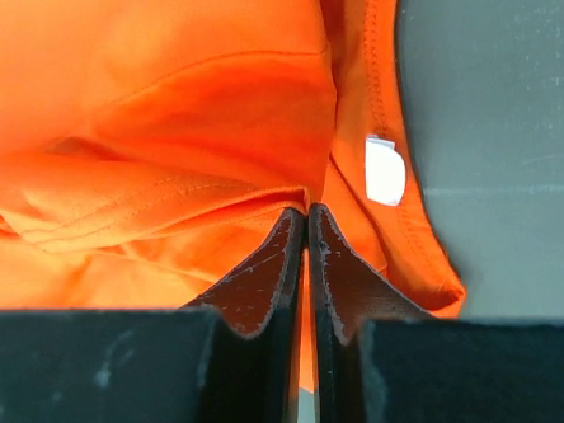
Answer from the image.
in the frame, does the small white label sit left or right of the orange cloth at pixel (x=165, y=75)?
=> right
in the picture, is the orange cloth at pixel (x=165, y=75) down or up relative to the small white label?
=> up
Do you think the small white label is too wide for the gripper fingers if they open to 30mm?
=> no
